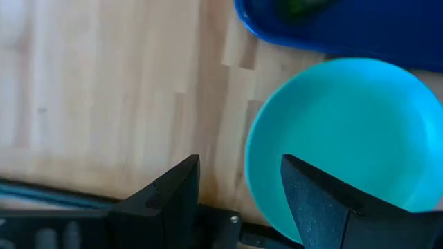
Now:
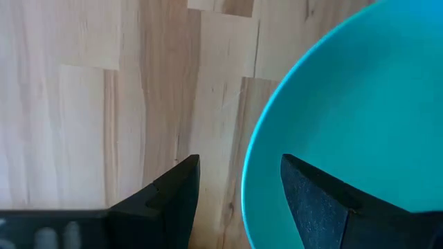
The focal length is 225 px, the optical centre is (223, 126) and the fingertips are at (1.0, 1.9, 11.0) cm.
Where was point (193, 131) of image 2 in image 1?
[221, 128]
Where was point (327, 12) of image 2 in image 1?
[293, 68]
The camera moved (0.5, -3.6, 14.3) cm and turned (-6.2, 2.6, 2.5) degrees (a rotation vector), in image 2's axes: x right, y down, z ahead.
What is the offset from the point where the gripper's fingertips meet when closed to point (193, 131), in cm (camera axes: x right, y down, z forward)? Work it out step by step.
Match in image 1: (221, 128)
Lens distortion: small
With the camera's turn undone = (221, 128) rotated by (6.2, -2.6, -2.5) degrees = (210, 104)
Shift in y = 104 - 131 = -27 px
Pixels from centre = 104 - 126 = -22 px
Depth = (focal length * move down - pixels from centre * move ahead) / shift = (225 * (-3.6) - (-22) * 14.3) / (-27) = (-810 - (-314.6)) / (-27) = -495.4 / (-27) = 18.3 cm
Right of the camera = (x - centre x) * depth / focal length = (193 - 223) * 18.3 / 225 = -2.4 cm
Down from the camera = (y - centre y) * depth / focal length = (131 - 126) * 18.3 / 225 = 0.4 cm
From the fingertips = (right, down, depth) - fingertips = (-2.4, 0.4, 18.3) - (1.0, 1.9, 11.0) = (-3.4, -1.5, 7.3) cm
Between the fingers? no
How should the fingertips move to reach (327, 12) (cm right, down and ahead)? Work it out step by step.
Match in image 1: (293, 68)
Lens distortion: small
With the camera's turn undone = (293, 68) rotated by (6.2, -2.6, -2.5) degrees = (281, 39)
Shift in x = 281 - 327 = -46 px
Pixels from centre = 281 - 223 = 58 px
Depth = (focal length * move right - pixels from centre * move ahead) / shift = (225 * 0.5 - 58 * 14.3) / (-46) = (112.5 - 829.4) / (-46) = -716.9 / (-46) = 15.6 cm
Right of the camera ~ 7.4 cm
Down from the camera ~ -8.0 cm
From the fingertips = (right, down, depth) - fingertips = (7.4, -8.0, 15.6) - (1.0, 1.9, 11.0) = (6.4, -9.9, 4.6) cm
Between the fingers? no
